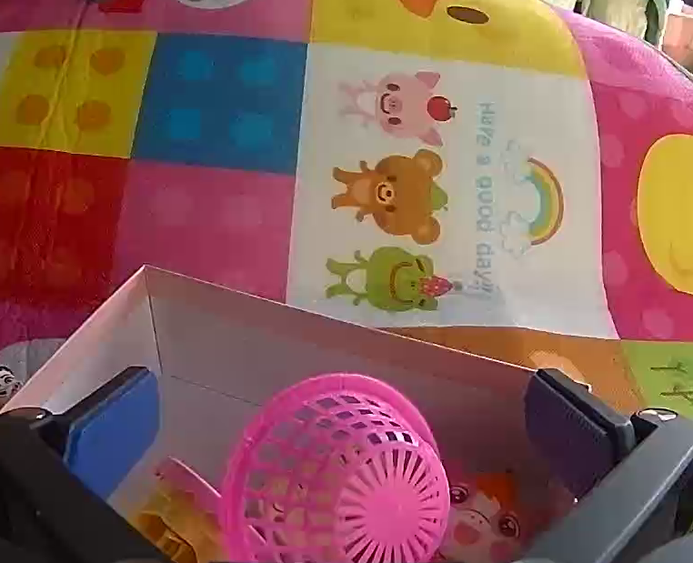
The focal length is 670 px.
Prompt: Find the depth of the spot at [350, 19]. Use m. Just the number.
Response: 0.444

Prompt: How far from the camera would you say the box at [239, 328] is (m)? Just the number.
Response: 0.286

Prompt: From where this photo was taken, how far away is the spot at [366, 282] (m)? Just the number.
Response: 0.396

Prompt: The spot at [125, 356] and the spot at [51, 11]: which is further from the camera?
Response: spot at [51, 11]

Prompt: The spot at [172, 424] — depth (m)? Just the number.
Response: 0.297

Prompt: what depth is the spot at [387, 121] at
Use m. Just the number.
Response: 0.418

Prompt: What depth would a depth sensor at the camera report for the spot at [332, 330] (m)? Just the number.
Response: 0.272

